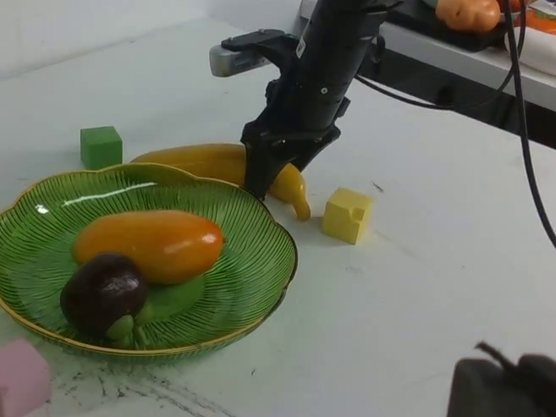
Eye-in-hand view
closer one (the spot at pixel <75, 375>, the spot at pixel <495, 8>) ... spot at pixel <75, 375>
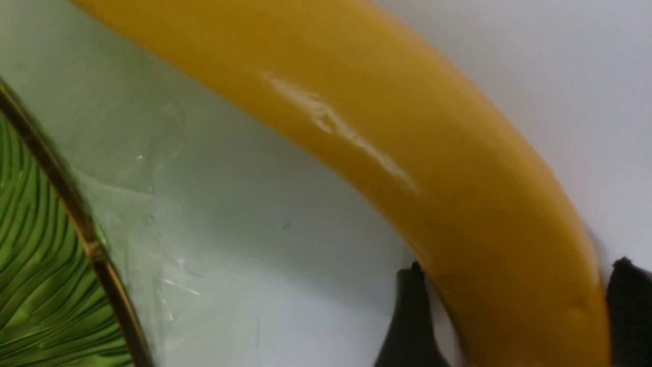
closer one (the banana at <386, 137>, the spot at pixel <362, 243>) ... banana at <386, 137>
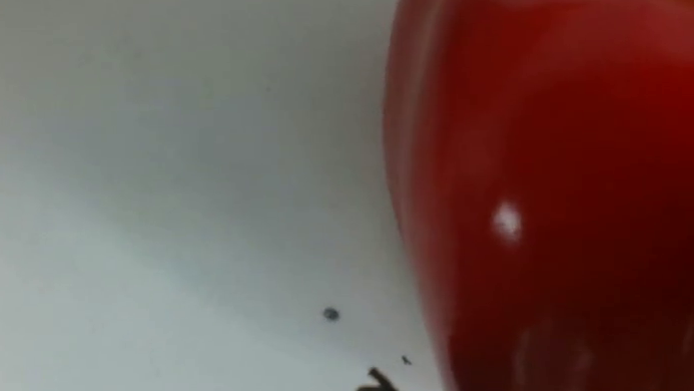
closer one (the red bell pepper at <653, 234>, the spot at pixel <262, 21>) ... red bell pepper at <653, 234>
